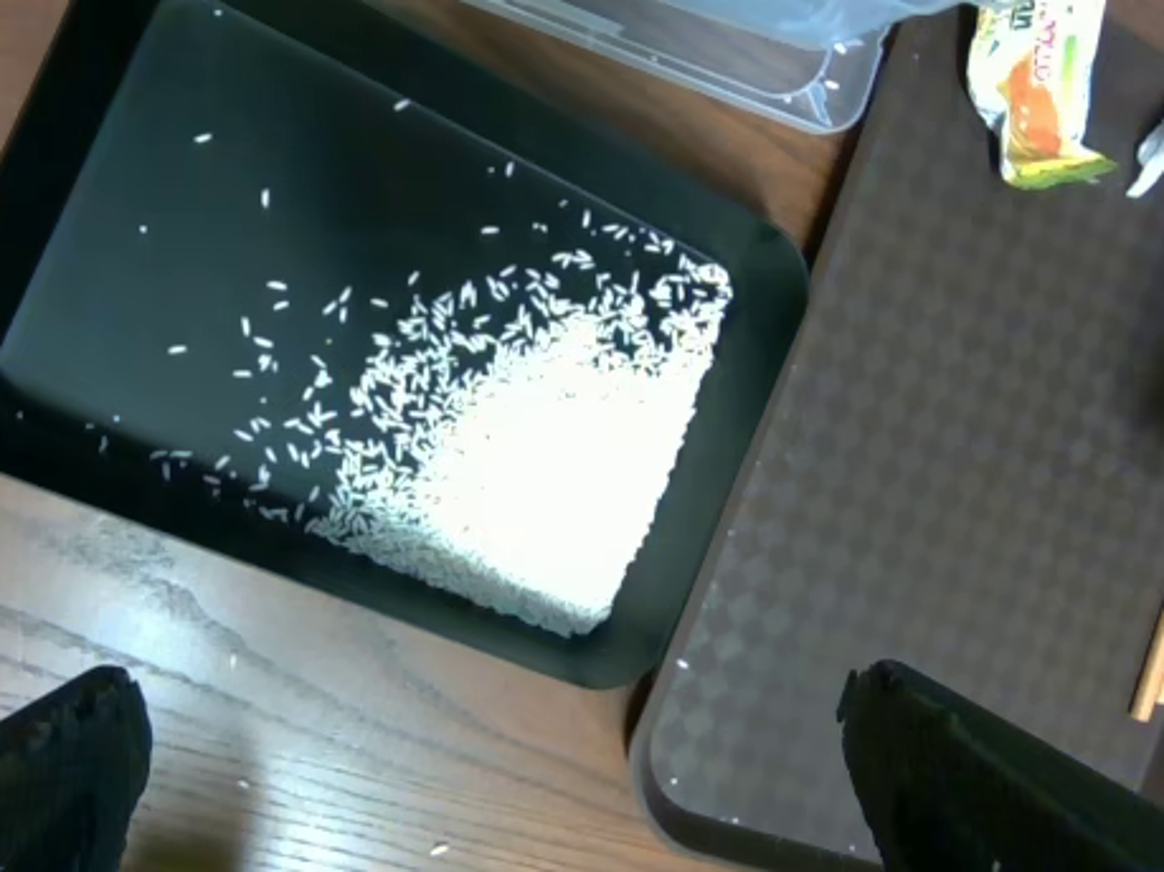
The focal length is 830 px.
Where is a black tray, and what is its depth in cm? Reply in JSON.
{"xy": [138, 290], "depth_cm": 29.8}
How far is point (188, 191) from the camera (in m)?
0.300
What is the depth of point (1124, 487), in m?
0.398
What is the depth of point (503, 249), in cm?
32.6
